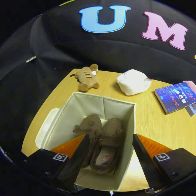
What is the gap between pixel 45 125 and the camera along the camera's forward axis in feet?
1.188

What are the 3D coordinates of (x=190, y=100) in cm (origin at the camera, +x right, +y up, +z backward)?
(50.1, -0.7, -29.4)

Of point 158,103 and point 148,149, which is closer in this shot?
point 148,149

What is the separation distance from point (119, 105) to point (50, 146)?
0.226 m

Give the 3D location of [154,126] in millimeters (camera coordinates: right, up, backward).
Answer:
(246, -144, -320)

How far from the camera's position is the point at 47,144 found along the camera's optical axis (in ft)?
0.526

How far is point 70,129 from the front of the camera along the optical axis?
262mm

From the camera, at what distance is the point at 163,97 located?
0.381m

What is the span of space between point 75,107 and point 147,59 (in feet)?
1.946

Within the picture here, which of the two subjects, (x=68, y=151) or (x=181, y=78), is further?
(x=181, y=78)

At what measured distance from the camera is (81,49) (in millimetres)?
602

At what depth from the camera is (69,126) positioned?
259 mm

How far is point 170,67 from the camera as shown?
0.488 m

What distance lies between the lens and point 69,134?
0.253m

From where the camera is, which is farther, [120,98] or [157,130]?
[120,98]

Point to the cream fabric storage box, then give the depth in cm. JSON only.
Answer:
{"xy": [89, 108], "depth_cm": 31.1}

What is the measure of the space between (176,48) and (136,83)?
19.63 inches

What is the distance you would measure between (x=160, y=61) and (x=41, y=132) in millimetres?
890
